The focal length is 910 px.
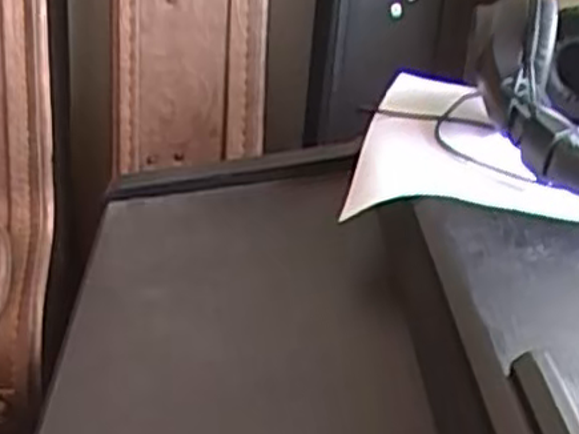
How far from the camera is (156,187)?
69.8cm

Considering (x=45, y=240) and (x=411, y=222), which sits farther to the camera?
(x=45, y=240)

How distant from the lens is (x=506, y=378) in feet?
1.215

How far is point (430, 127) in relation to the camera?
625 mm

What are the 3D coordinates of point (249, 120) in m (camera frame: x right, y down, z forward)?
(-0.046, -0.113, 1.065)

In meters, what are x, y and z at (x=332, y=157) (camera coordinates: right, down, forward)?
(0.033, -0.046, 0.705)

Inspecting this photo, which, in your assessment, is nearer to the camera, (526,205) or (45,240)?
(526,205)

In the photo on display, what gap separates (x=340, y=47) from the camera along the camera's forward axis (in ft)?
3.475

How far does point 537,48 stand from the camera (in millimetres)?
554

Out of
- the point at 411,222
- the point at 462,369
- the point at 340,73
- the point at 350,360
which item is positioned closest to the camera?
the point at 462,369

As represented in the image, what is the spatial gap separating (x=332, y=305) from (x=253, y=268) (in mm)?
81

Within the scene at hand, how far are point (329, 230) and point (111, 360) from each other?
0.160 metres

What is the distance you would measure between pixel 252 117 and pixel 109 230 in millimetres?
455

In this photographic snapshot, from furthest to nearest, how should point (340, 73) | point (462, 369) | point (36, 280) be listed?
point (340, 73), point (36, 280), point (462, 369)

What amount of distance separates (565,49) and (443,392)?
0.297 metres

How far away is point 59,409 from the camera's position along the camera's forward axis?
1.550ft

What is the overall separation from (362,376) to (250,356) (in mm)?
68

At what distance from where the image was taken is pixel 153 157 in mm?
1071

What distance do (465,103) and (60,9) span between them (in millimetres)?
629

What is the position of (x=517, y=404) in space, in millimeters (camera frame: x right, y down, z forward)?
(92, 75, 360)

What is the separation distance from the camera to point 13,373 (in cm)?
94.4

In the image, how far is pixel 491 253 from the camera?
0.466m
